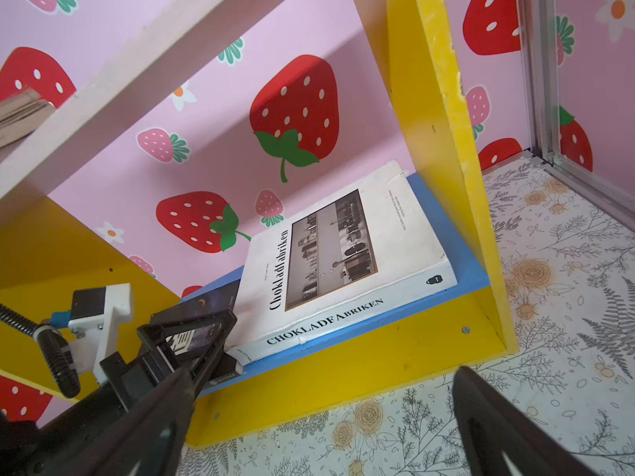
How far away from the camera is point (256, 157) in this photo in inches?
21.51

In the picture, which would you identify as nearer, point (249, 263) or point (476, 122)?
point (249, 263)

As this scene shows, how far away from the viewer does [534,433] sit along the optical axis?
0.064 m

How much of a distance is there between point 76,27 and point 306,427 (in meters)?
0.677

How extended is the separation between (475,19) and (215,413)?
746 mm

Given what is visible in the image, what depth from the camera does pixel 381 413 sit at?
0.343m

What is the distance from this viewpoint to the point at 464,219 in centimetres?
22.9

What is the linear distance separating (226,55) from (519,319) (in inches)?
22.30

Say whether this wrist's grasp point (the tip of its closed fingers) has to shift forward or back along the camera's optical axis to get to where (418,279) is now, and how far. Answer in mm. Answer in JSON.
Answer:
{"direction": "forward", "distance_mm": 139}

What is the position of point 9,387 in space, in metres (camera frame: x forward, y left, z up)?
(0.634, 0.708, -0.322)

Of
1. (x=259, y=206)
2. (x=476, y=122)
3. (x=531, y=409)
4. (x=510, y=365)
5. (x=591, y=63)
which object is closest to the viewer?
(x=531, y=409)

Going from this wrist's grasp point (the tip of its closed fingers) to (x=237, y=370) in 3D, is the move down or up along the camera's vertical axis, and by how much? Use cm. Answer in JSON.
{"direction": "down", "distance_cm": 9.3}

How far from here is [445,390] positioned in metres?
0.321

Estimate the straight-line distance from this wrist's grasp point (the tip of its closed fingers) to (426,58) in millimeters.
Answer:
161

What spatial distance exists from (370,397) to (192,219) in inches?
20.48

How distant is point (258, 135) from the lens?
1.708 feet

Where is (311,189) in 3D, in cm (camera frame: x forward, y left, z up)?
(58.5, 1.3, 10.0)

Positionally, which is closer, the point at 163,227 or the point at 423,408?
the point at 423,408

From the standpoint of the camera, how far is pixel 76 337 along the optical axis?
26.1 centimetres

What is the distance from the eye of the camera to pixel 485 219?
0.643 ft

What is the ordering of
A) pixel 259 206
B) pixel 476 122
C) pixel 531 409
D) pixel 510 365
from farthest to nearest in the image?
pixel 259 206
pixel 476 122
pixel 510 365
pixel 531 409

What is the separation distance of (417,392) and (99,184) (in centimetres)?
71.1

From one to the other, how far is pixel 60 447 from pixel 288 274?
0.219 meters

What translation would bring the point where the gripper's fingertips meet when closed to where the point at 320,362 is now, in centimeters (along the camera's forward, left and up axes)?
(33.2, -0.4, -13.6)

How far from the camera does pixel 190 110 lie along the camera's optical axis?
49.5 centimetres

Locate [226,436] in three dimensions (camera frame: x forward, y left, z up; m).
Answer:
(0.435, 0.145, -0.296)
